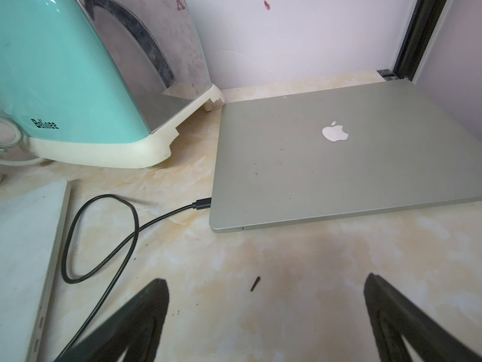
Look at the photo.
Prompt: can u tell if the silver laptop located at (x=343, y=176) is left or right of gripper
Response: right

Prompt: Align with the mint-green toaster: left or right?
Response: left

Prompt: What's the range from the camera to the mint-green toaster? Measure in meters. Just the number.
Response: 0.187

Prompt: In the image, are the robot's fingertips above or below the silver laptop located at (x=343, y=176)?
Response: below

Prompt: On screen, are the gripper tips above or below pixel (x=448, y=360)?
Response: above

